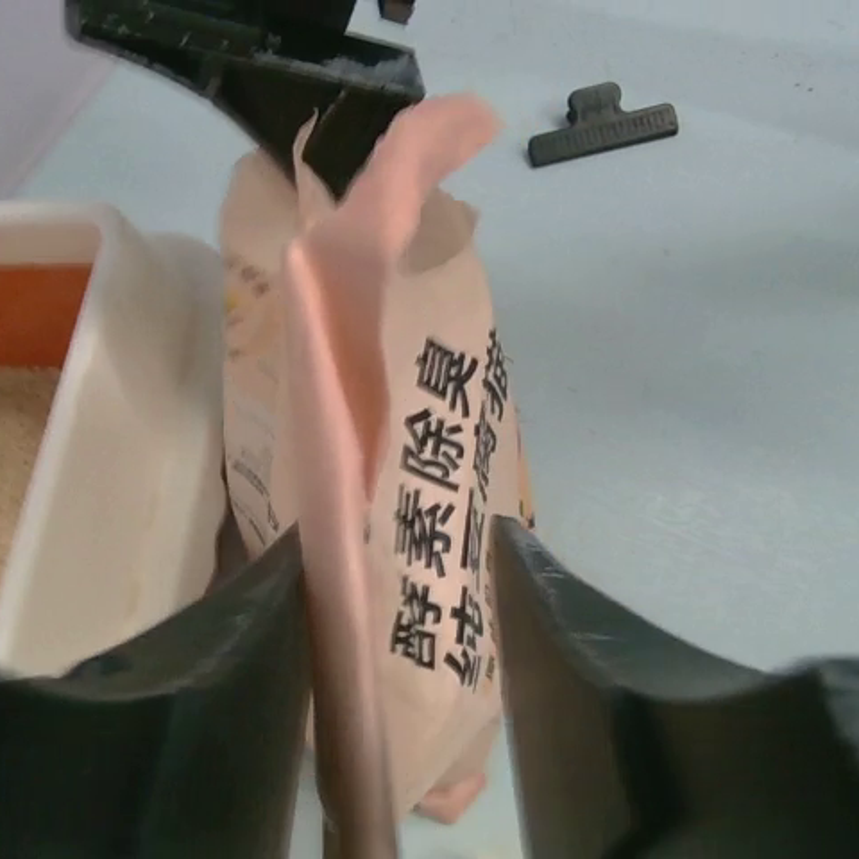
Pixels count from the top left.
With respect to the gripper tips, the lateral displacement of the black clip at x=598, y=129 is 132 millimetres to the right.
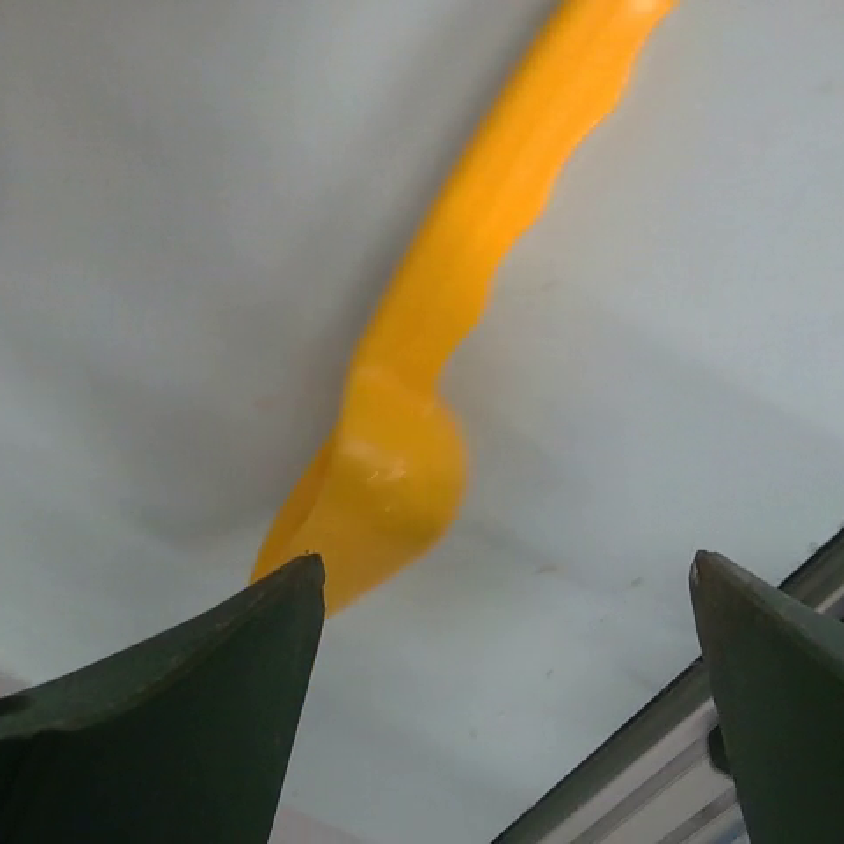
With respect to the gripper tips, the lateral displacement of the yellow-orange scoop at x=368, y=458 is 42 millimetres to the left.
